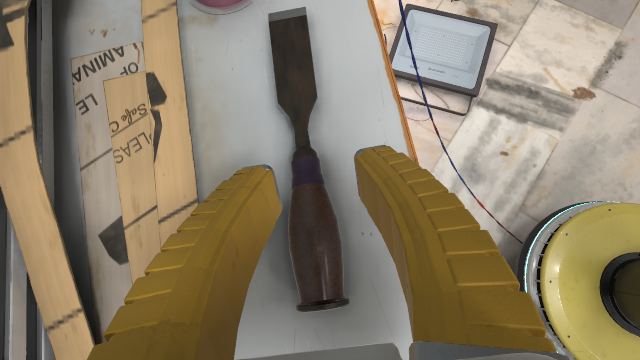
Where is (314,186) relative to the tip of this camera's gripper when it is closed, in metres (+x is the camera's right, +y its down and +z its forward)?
(-0.003, 0.003, 0.076)

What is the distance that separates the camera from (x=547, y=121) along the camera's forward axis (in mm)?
1137

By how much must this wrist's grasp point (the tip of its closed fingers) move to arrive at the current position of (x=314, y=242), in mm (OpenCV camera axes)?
(-2, 43, 57)

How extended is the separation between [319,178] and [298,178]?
0.02 meters

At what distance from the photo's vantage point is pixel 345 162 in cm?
27.7

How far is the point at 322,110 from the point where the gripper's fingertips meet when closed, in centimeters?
13.7

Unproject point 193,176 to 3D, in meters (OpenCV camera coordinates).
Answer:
(-0.113, -0.003, 0.282)

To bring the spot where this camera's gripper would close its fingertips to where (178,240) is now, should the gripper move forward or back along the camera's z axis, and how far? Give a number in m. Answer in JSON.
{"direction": "back", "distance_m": 0.061}

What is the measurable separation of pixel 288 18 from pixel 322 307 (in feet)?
0.85

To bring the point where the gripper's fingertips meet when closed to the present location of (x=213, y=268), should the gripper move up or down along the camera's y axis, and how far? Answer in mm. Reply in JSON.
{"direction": "down", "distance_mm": 25}

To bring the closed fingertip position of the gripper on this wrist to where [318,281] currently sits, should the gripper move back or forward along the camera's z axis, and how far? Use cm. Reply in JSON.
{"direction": "forward", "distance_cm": 5.2}

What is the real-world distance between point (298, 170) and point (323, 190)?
0.03 meters

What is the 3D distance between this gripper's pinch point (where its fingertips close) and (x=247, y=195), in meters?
0.04

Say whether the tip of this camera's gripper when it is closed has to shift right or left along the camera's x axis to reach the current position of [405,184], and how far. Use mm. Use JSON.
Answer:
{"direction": "right", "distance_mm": 33}

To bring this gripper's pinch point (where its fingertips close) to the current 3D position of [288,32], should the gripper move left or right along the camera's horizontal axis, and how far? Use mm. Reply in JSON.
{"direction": "left", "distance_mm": 28}

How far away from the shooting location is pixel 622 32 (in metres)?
1.18

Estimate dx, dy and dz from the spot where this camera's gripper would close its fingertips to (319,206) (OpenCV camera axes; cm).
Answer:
(0.1, 1.8, 6.8)

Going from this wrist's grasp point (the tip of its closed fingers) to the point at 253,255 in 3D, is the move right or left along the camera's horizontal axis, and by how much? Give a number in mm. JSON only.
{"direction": "left", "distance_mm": 26}

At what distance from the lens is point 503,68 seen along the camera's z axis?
1192 millimetres

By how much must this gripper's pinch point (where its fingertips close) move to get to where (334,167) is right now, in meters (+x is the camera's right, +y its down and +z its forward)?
(0.014, -0.013, 0.109)
